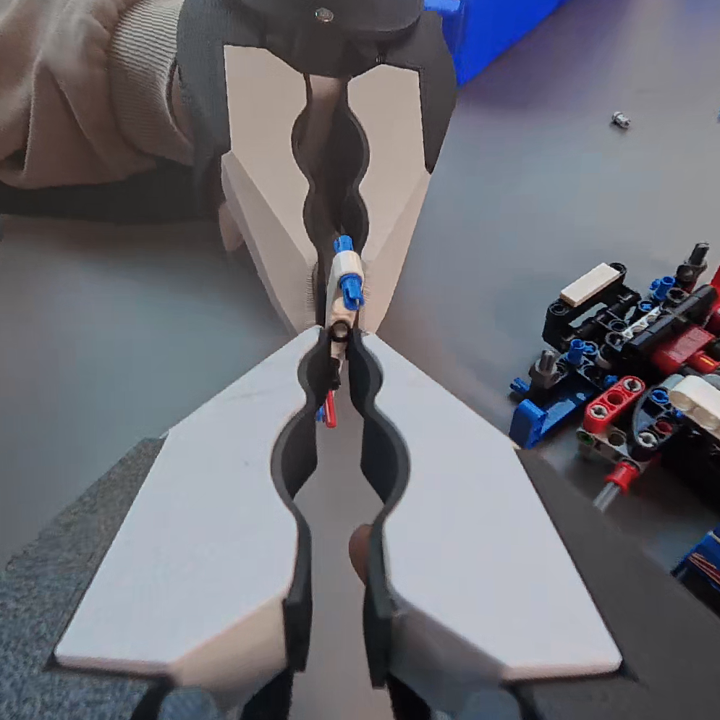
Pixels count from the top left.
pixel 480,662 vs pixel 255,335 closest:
Pixel 480,662.
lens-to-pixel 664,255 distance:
26.7 cm.
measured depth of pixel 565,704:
5.9 cm.
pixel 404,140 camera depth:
18.7 cm.
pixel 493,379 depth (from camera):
23.2 cm.
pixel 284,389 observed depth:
10.8 cm.
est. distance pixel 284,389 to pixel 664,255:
22.5 cm.
